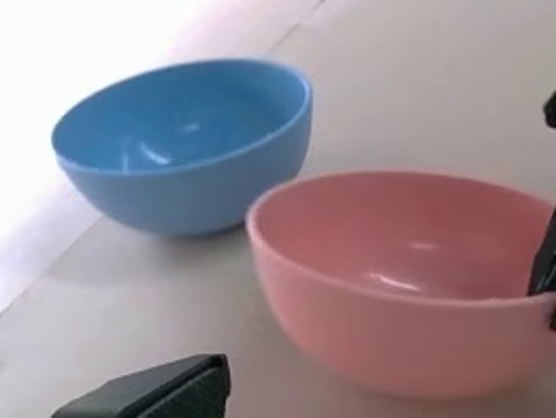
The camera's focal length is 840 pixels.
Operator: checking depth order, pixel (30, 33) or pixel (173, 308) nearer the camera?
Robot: pixel (173, 308)
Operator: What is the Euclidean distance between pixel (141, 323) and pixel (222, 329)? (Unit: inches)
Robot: 1.6
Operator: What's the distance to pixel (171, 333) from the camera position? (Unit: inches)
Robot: 14.9
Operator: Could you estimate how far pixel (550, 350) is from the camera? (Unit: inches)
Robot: 11.0
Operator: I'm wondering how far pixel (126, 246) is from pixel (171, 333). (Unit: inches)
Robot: 3.4
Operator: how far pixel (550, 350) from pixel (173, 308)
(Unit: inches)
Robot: 7.2
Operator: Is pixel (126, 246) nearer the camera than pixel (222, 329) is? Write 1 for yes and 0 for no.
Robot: 0
